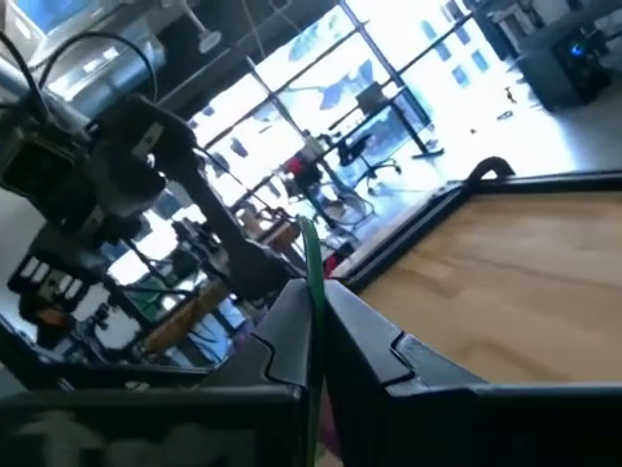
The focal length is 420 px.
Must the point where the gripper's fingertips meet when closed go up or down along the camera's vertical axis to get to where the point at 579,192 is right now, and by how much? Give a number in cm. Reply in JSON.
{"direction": "up", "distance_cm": 6.7}

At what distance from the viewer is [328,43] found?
179.49 inches

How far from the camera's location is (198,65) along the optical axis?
4251 mm

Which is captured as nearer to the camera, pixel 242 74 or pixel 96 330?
pixel 96 330

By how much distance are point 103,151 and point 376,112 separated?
4605mm

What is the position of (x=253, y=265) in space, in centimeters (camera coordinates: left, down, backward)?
(9.2, 5.0, -65.9)

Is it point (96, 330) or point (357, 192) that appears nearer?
point (96, 330)

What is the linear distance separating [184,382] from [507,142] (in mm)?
3364

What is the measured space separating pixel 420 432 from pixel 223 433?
1.11 inches

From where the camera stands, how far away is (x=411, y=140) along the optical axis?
4782 millimetres

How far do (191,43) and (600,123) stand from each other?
360.1cm

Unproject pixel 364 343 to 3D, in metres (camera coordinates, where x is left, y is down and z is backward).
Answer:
(-0.009, 0.019, -0.074)

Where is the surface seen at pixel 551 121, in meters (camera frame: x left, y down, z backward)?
(-1.733, -0.812, -3.142)

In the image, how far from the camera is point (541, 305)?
0.410m

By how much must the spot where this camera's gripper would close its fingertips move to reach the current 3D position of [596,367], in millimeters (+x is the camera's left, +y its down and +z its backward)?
(-205, 80, -210)

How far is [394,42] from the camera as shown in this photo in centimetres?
466.3

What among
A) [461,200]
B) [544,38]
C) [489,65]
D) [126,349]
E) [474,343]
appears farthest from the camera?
[489,65]

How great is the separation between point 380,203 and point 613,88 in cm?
193.8

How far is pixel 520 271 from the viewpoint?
1.555 ft

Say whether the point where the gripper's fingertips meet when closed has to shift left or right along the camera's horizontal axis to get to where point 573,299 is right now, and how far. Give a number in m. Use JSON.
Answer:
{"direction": "right", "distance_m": 0.231}

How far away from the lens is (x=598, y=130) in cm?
255.6

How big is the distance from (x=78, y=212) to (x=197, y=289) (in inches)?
56.02

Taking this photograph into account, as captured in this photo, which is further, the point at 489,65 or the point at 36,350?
the point at 489,65

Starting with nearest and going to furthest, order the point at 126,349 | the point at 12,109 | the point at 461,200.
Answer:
the point at 12,109 → the point at 461,200 → the point at 126,349

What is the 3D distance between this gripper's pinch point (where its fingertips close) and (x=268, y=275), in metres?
0.558

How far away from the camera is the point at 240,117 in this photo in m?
4.497

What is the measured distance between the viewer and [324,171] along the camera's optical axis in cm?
451.1
